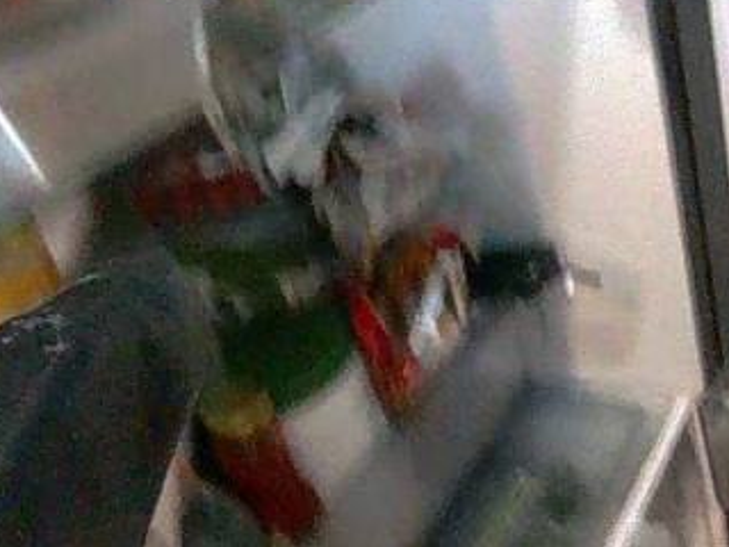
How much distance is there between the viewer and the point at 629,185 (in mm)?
623

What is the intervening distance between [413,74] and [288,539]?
0.333 meters

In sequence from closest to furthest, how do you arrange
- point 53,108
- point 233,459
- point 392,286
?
point 53,108 → point 233,459 → point 392,286

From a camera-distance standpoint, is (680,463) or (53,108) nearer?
(53,108)

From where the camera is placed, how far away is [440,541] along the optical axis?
2.209 ft

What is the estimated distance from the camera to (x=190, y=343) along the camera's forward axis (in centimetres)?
9.7

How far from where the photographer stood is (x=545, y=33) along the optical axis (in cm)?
59.7

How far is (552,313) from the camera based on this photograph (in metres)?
0.725

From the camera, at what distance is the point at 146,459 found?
87 millimetres

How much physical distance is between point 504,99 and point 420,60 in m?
0.069

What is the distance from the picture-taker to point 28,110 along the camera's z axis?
0.387 m

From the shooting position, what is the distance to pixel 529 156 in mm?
658

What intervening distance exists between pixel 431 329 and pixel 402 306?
0.084 feet

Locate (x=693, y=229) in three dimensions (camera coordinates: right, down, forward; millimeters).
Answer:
(220, -30, 611)

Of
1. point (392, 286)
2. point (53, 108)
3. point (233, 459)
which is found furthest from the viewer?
point (392, 286)

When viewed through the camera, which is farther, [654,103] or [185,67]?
[654,103]

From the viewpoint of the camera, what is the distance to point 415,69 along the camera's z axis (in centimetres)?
67.1

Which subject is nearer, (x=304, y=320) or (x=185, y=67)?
(x=185, y=67)

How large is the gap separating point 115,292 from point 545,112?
575 mm

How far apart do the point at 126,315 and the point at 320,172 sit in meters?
0.551

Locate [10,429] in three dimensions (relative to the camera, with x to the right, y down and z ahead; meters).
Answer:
(-0.025, 0.011, 0.067)

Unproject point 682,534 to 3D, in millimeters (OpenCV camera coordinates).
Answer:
(254, 208, 733)

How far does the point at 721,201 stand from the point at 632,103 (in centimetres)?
8.5
